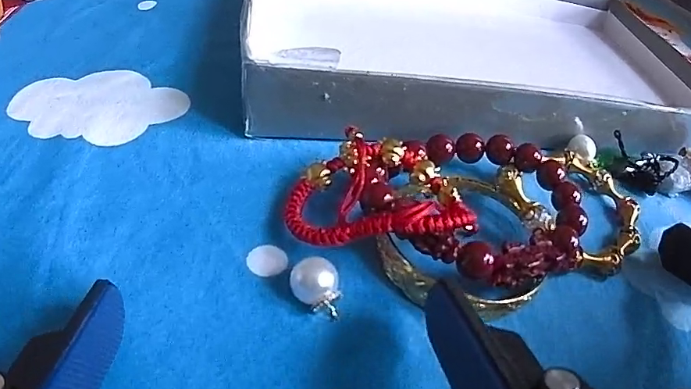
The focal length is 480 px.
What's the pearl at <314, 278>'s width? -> 0.5 inches
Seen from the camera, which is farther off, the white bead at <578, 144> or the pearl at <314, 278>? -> the white bead
